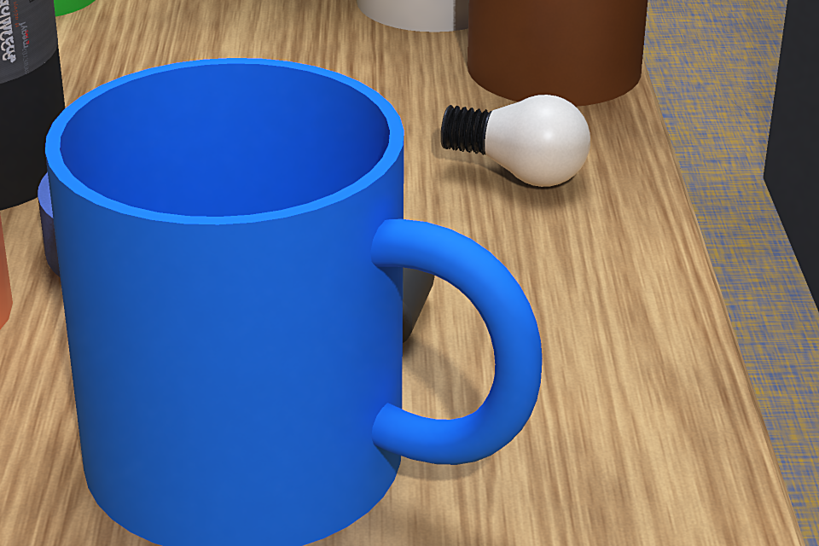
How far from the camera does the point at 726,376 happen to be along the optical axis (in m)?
0.429

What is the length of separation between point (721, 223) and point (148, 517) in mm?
1455

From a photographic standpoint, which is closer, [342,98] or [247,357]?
[247,357]

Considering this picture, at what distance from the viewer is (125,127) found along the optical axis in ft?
1.256

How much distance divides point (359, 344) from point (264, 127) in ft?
0.219

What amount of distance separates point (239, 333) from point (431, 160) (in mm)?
196

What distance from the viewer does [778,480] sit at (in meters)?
0.394

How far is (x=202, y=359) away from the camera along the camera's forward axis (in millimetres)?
343

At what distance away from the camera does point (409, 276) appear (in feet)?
1.439

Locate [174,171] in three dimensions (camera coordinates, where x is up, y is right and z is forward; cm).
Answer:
(2.4, -5.5, 39.7)

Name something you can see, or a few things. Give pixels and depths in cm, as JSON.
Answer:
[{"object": "bulb", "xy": [523, 137], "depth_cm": 49.6}]

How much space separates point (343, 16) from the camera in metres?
0.618

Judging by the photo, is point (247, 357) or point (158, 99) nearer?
point (247, 357)

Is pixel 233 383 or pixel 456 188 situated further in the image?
pixel 456 188

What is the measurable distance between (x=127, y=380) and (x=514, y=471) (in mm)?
97

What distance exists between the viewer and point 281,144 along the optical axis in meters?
0.397

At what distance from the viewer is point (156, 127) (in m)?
0.389

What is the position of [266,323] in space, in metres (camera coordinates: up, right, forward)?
(-0.010, -0.029, 0.340)
